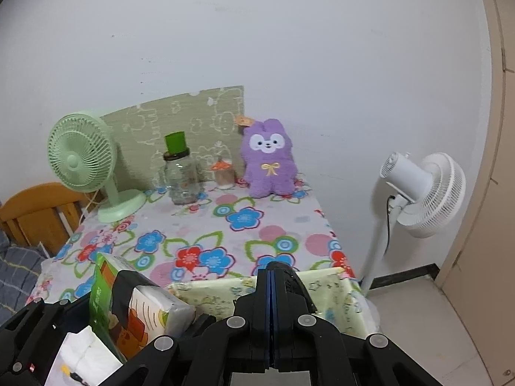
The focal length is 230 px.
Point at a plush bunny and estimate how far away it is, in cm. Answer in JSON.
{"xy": [270, 168], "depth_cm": 55.7}
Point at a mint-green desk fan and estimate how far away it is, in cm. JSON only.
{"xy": [81, 145], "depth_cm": 37.4}
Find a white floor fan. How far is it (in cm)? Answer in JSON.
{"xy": [431, 190], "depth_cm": 54.0}
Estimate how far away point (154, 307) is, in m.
0.08
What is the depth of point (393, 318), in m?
0.97
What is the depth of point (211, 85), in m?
0.55
